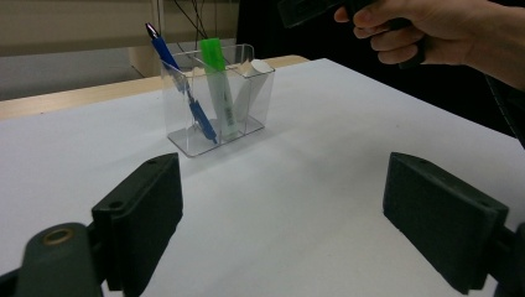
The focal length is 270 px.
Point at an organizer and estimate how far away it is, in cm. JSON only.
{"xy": [219, 97], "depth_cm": 29.2}
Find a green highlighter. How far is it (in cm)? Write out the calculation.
Location: (211, 45)
Endpoints: (209, 38), (230, 139)
Apparent size = √((230 - 209)² + (139 - 38)²) = 103 px
Real size ≈ 12.0 cm
Distance from the camera = focal length × real size / apparent size = 270 × 12.0 / 103 = 31.5 cm
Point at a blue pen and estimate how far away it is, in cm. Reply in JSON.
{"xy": [157, 41], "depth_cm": 26.9}
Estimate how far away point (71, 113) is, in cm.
35.3
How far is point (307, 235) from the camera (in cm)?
24.9
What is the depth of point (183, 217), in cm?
24.6
